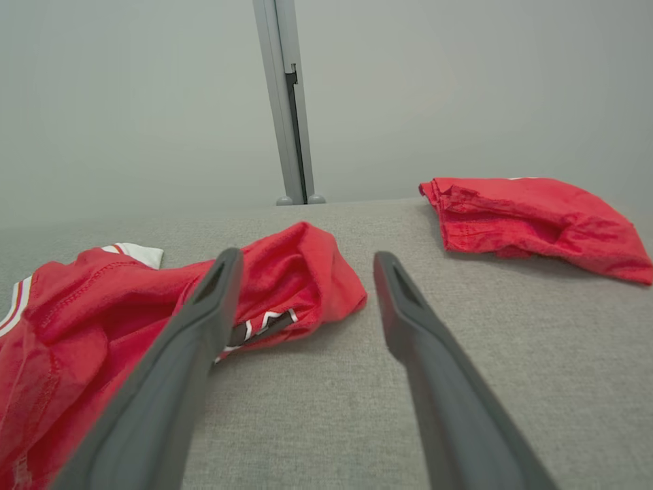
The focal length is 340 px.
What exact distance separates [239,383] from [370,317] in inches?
3.89

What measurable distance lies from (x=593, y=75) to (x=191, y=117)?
2.357 feet

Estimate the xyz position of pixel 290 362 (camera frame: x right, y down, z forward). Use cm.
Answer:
(-2.4, 7.6, 21.4)

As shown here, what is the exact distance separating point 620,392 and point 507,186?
0.640ft

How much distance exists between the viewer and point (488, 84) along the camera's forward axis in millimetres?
575

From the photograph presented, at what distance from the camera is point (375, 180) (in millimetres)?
688

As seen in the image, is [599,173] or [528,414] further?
[599,173]

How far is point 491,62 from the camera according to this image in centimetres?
55.7

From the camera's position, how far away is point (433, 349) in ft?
0.239

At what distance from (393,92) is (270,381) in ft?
1.799

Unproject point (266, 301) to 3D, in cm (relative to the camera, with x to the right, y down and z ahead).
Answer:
(-3.9, 3.5, 20.7)

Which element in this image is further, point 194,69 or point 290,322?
point 194,69

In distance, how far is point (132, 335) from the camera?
19.1cm

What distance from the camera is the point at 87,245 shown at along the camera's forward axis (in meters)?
0.375

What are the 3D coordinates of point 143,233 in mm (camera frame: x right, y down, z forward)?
(-224, -15, 391)

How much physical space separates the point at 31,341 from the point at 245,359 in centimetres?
11.6

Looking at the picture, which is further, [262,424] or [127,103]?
[127,103]

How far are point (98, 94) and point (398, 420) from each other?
0.763m

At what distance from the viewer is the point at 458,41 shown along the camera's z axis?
0.543 metres

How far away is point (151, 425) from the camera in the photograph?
0.055 metres

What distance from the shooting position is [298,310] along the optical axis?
206mm

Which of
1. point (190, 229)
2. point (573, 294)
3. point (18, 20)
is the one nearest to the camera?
point (573, 294)

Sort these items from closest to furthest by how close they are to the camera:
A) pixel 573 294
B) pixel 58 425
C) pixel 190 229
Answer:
1. pixel 58 425
2. pixel 573 294
3. pixel 190 229
